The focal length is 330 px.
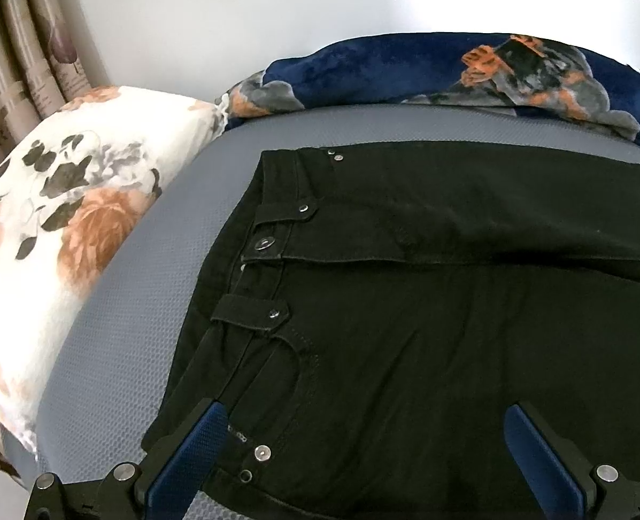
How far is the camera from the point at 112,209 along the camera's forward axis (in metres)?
0.391

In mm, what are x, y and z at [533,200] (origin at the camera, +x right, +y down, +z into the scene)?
(197, -63, 260)

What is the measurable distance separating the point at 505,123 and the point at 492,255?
277mm

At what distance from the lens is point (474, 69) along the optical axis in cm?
36.9

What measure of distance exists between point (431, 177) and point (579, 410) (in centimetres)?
25.0

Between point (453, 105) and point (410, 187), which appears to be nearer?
point (410, 187)

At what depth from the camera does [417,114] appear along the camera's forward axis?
1.410 ft

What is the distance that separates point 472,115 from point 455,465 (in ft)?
1.460

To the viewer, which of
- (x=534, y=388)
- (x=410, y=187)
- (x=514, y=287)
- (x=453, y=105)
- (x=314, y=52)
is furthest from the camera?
(x=314, y=52)

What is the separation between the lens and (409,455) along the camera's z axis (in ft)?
0.497

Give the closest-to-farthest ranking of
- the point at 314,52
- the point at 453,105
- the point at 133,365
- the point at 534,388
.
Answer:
the point at 534,388 → the point at 133,365 → the point at 453,105 → the point at 314,52

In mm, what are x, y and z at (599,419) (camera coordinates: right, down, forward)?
(168, 92, 127)

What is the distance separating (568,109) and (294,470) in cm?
53.1

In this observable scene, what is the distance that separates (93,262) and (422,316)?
1.307ft

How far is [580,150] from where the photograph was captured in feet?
1.027

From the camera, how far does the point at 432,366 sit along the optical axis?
0.185 meters

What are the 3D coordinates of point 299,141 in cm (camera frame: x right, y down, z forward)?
(-3.1, -16.6, 43.9)

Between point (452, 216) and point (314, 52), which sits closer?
point (452, 216)

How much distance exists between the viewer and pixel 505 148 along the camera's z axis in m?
0.332

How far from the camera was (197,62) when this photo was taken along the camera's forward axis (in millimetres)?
597

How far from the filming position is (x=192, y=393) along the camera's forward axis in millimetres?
198

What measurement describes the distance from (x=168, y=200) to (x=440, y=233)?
365 mm
